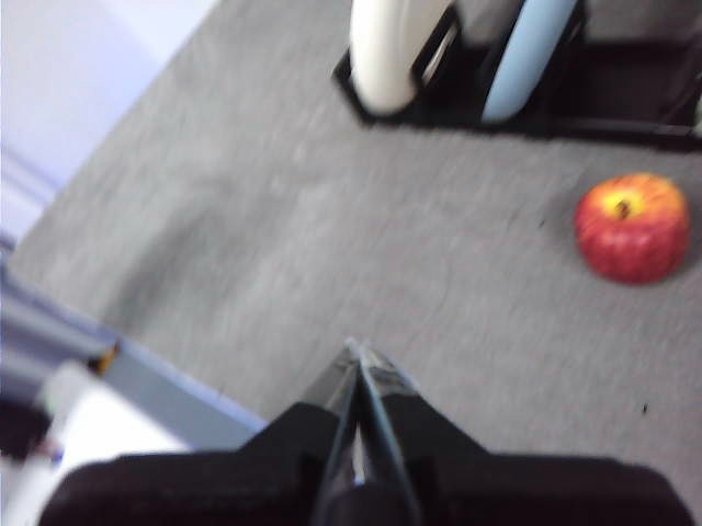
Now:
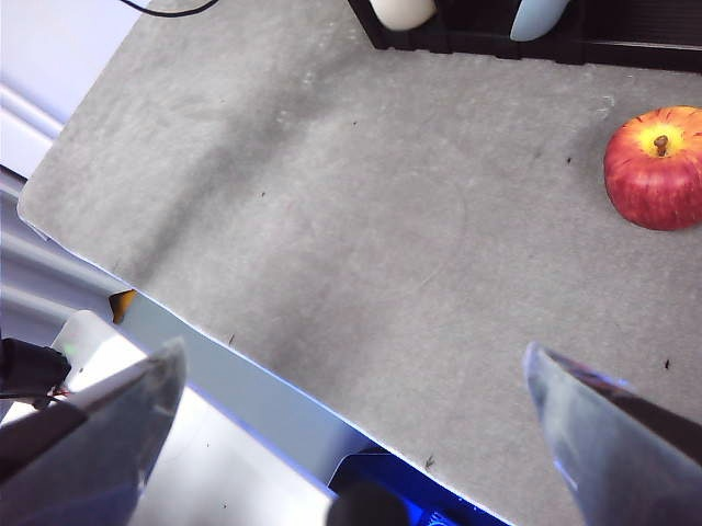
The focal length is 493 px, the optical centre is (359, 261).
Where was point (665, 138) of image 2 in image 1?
[626, 202]
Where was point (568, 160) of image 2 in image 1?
[542, 223]
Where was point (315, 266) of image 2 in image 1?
[305, 321]
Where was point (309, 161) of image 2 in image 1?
[301, 223]
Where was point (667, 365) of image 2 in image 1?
[645, 410]
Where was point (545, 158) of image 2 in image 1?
[521, 221]
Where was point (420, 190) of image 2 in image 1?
[407, 249]
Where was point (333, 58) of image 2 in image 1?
[325, 133]
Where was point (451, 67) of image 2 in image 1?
[432, 143]
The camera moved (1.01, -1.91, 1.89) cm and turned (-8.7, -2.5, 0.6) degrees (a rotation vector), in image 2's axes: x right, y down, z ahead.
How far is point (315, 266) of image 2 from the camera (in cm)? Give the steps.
In image 1: (305, 321)
Lens distortion: small
Without the rotation = (305, 321) rotated by (8.7, 2.5, -0.6) degrees = (327, 246)
Shift in y = 246 - 266 = -20 px
Pixels from centre = 246 - 261 = -15 px
Depth = (focal length * move down - pixels from centre * move ahead) / shift = (493 * (-1.91) - (-15) * 1.89) / (-20) = (-941.63 - (-28.35)) / (-20) = -913.28 / (-20) = 45.7 cm
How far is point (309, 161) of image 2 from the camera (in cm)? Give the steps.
In image 1: (301, 223)
Lens distortion: small
Without the rotation = (301, 223) rotated by (8.7, 2.5, -0.6) degrees = (321, 147)
Shift in y = 147 - 161 = -14 px
Pixels from centre = 147 - 261 = -114 px
Depth = (focal length * move down - pixels from centre * move ahead) / shift = (493 * (-1.91) - (-114) * 1.89) / (-14) = (-941.63 - (-215.46)) / (-14) = -726.17 / (-14) = 51.9 cm
